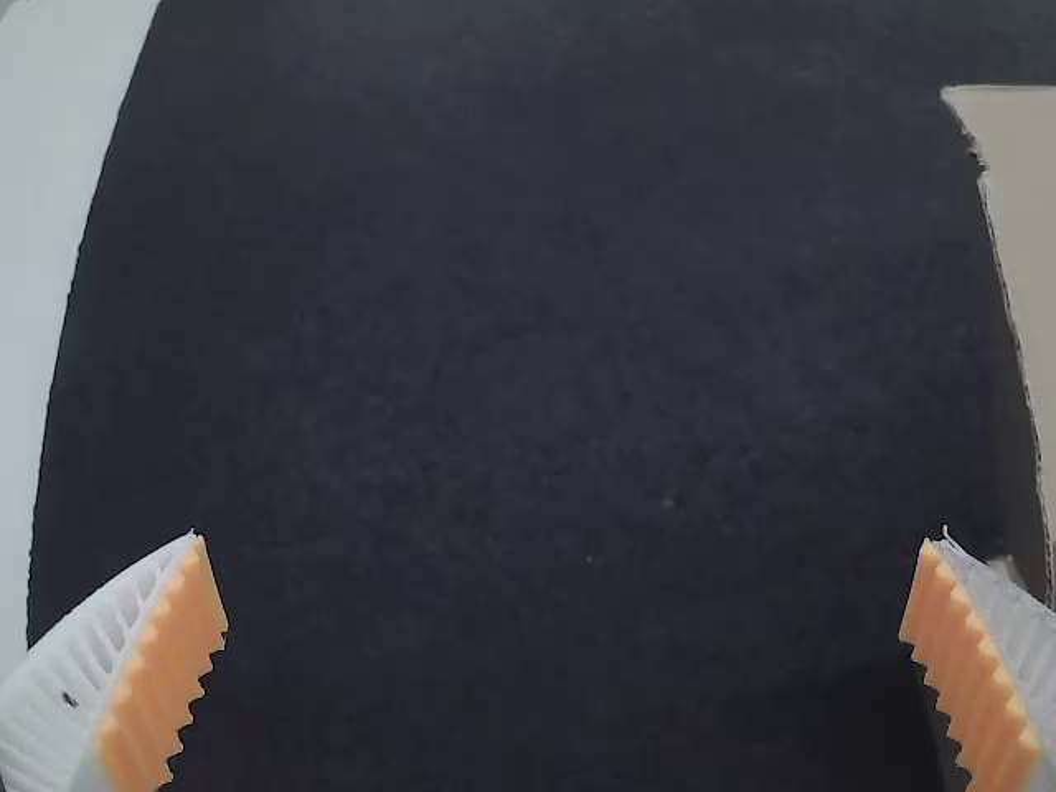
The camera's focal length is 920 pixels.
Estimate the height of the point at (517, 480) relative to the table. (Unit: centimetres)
Approximately 0.0 cm.
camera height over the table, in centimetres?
Approximately 30.6 cm.
